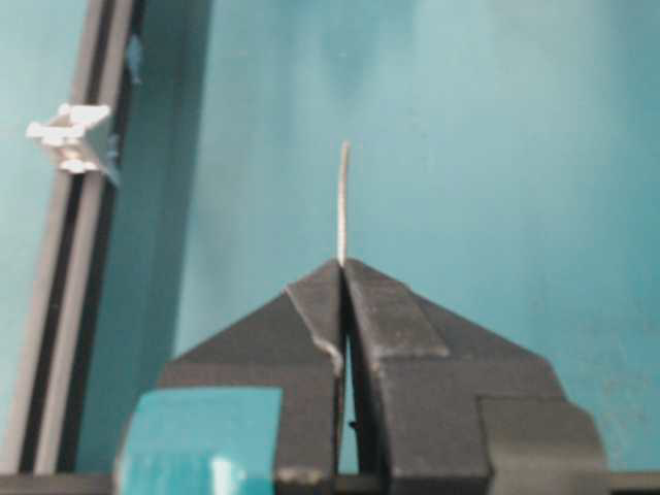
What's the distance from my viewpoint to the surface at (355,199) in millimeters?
306
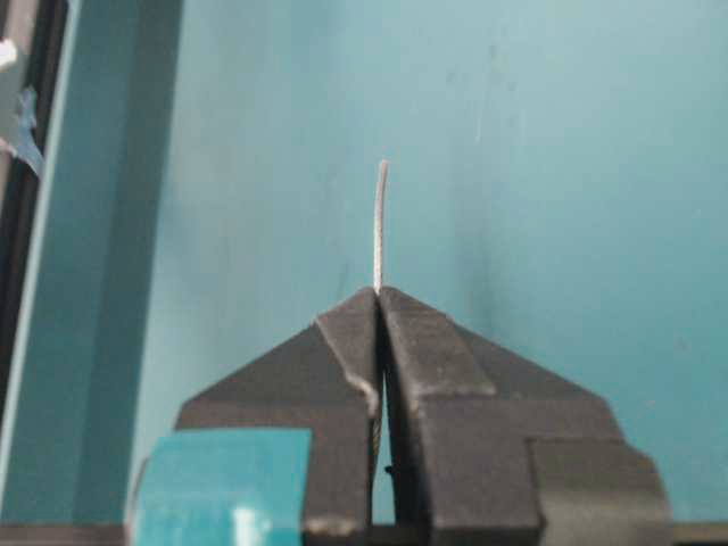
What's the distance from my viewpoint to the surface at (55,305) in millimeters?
213
